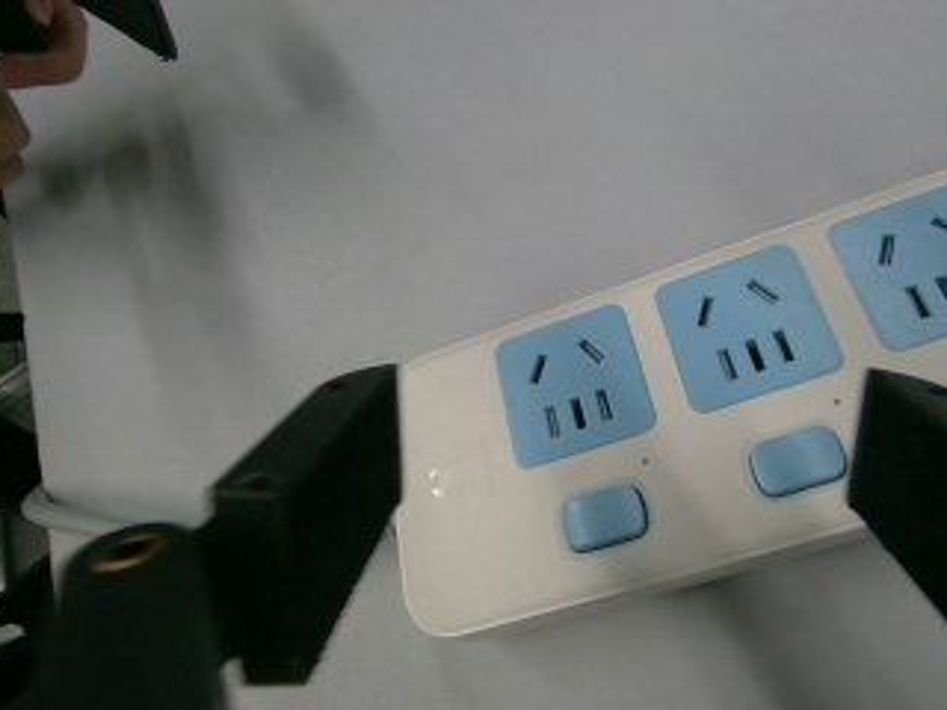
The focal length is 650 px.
need distance the blue switch at (602, 519) to the power strip at (764, 368)
(in cm)
Answer: Approx. 4.9 centimetres.
